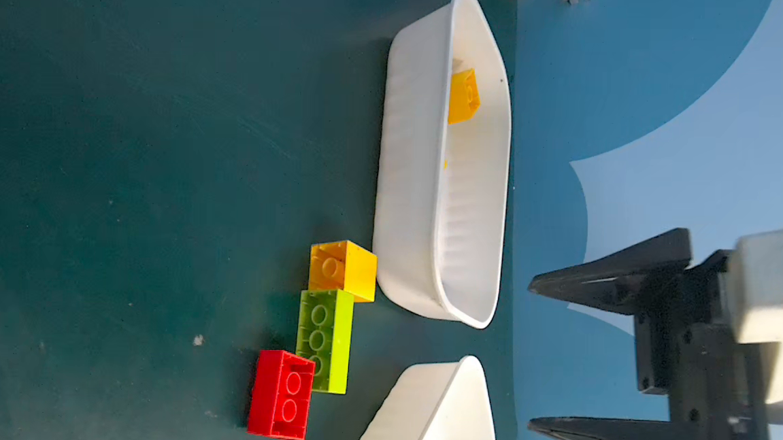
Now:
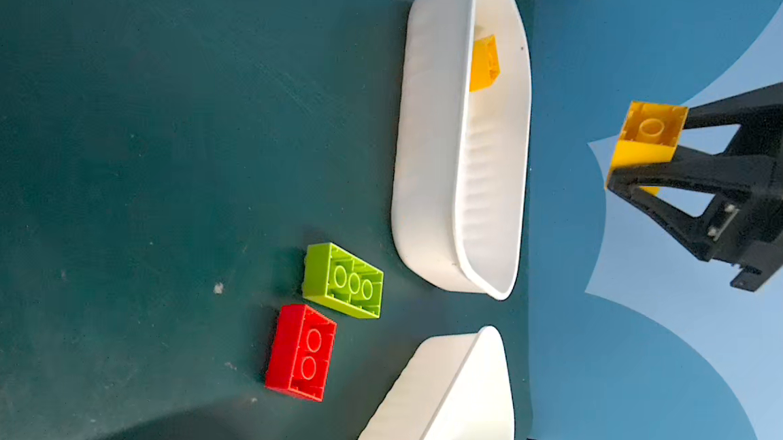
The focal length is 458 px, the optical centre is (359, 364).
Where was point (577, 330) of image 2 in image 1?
[560, 344]
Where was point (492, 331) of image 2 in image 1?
[473, 360]
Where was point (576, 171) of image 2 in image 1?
[558, 188]
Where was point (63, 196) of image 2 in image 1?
[41, 268]
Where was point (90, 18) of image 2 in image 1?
[67, 92]
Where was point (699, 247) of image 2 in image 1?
moved
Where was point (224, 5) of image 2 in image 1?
[202, 64]
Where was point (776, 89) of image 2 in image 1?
moved
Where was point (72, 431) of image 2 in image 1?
out of view
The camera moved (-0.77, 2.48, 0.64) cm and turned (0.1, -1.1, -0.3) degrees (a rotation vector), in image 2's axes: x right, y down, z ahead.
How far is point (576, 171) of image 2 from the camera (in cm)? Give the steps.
In image 1: (558, 188)
Lens distortion: small, but non-square pixels can throw off triangulation
Depth: about 72.3 cm
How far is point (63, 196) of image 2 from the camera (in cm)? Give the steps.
In image 1: (41, 268)
Lens distortion: small, but non-square pixels can throw off triangulation
Depth: about 17.7 cm
